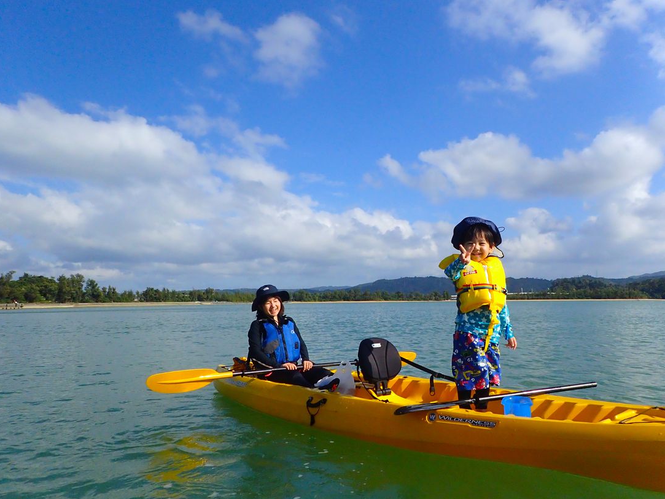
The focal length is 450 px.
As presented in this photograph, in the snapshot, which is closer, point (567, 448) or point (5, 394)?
point (567, 448)

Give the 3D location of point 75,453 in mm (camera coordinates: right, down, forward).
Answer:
(-3697, 2938, 6429)

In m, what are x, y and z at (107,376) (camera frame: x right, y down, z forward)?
(-6.37, 3.61, 12.67)

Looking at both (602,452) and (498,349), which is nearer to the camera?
(602,452)

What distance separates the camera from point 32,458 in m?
6.26

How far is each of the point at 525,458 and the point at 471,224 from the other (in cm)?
269

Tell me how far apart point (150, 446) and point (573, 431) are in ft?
18.9

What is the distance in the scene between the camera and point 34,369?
1412cm

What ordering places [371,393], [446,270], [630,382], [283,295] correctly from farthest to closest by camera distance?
1. [630,382]
2. [283,295]
3. [371,393]
4. [446,270]

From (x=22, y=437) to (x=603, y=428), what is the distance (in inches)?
327

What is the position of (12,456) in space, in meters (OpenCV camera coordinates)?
(-4.51, 2.93, 6.32)

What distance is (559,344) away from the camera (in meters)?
17.8

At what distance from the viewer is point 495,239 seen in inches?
218

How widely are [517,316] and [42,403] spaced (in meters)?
38.4

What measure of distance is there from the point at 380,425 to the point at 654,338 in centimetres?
1950

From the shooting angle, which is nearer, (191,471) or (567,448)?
(567,448)

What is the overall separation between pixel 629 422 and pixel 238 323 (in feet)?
115

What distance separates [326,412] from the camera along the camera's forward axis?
21.9 feet

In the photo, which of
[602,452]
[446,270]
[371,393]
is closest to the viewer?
[602,452]

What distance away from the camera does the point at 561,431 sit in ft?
15.0

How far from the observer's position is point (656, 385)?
1001 centimetres

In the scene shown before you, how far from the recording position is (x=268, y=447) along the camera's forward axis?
6522 mm

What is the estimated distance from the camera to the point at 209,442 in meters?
6.84
